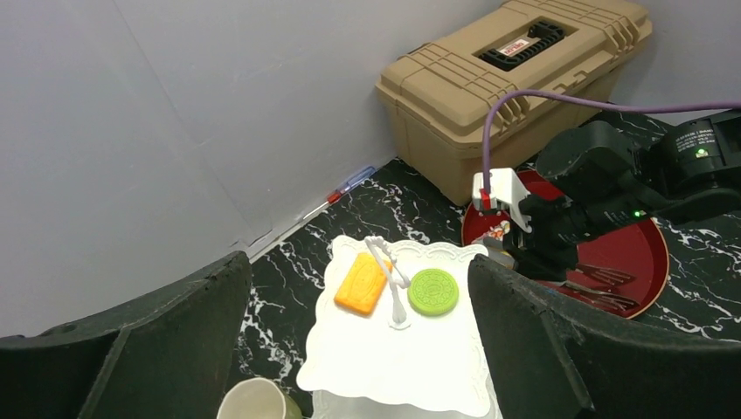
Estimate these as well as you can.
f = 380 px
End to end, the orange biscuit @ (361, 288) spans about 0.052 m.
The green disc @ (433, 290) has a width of 0.043 m.
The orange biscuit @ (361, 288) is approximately 0.035 m in width.
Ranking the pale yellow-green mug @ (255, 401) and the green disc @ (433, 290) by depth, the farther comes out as the pale yellow-green mug.
